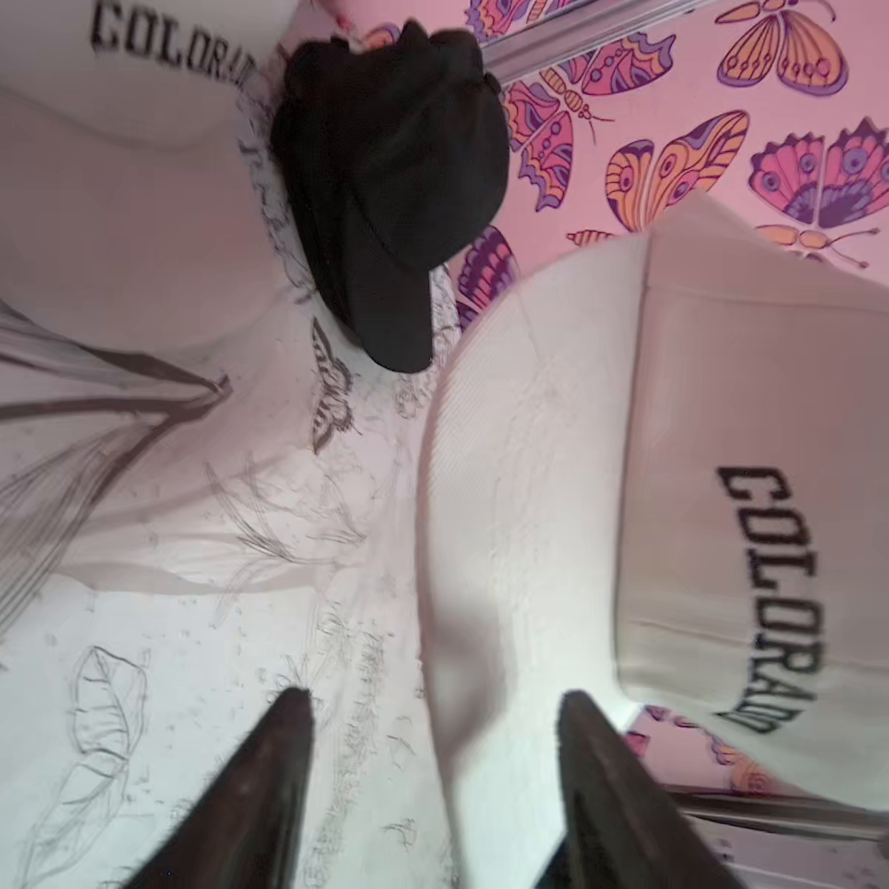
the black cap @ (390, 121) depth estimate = 0.296 m.
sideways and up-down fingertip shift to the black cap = 0.028 m left and 0.110 m up.
